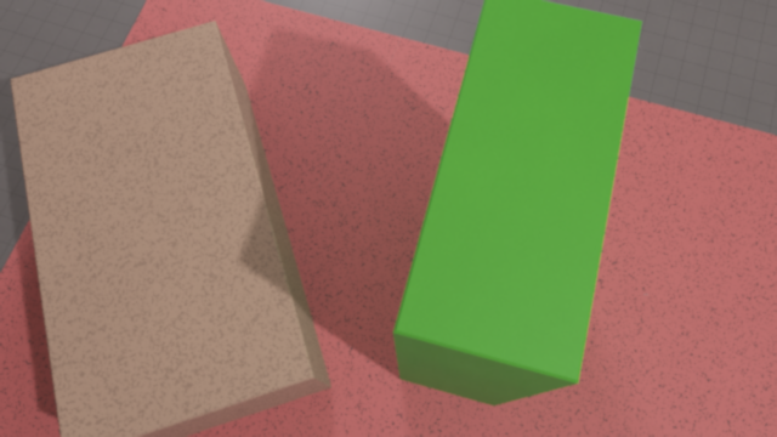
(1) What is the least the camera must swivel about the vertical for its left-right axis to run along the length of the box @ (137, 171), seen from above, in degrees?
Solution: 72
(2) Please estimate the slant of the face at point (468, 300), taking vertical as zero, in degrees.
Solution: 90
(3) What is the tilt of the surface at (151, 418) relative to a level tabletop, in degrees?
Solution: 0
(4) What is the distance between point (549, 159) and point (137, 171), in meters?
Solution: 0.213
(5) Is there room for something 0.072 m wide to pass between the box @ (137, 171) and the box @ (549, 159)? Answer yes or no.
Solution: no
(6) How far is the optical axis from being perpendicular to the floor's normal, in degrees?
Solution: 71
